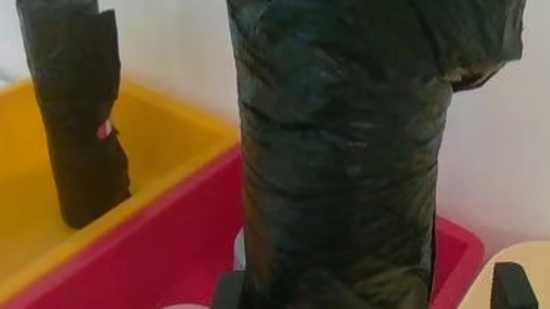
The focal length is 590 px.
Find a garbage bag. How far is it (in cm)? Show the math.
Position in the image: (71, 46)
Edge pixels: (41, 110), (118, 95)
Size in the image = sqrt((118 - 41)^2 + (110 - 95)^2) = 78 px
Real size ≈ 4.6 cm
Depth = focal length * real size / size in the image = 590 * 4.6 / 78 = 34.8 cm
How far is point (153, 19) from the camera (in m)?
0.436
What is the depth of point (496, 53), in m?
0.111
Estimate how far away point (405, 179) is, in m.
0.123
